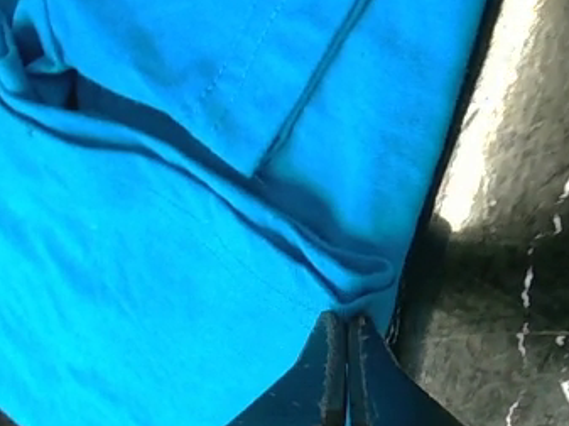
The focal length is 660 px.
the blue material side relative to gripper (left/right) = left
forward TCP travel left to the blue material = 55 mm
